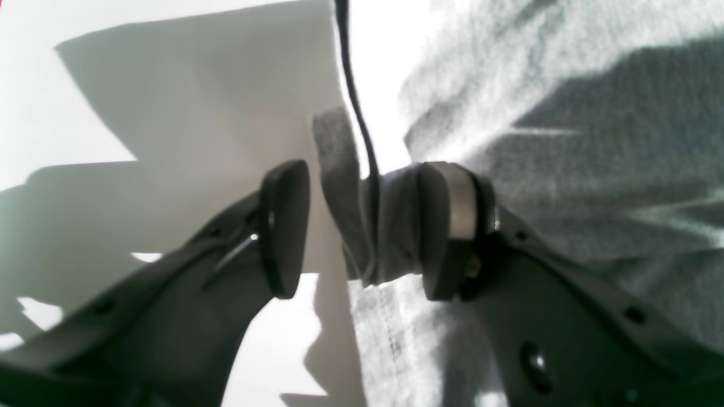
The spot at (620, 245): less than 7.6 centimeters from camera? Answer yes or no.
No.
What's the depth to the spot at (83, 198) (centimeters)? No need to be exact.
About 16 centimeters from the camera.
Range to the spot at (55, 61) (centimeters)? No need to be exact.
16 centimeters, roughly.
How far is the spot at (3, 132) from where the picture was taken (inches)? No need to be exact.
I'd estimate 7 inches.
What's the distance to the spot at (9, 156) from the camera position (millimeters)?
167 millimeters, roughly.
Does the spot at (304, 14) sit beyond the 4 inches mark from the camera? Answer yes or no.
Yes.
